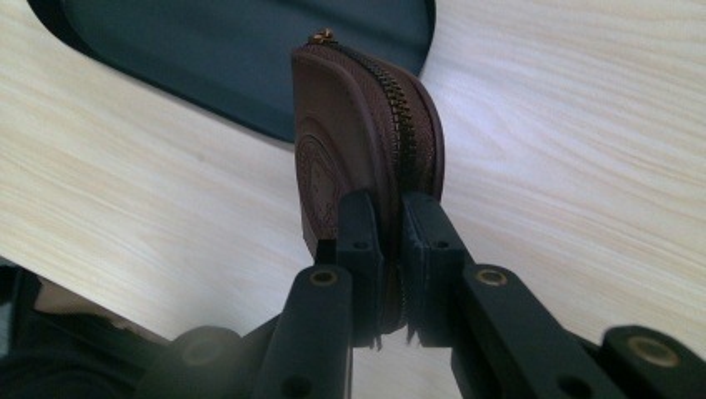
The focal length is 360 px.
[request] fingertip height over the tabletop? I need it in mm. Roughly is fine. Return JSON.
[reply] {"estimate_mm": 149}
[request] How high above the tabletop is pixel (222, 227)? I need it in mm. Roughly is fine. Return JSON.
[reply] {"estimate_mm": 0}
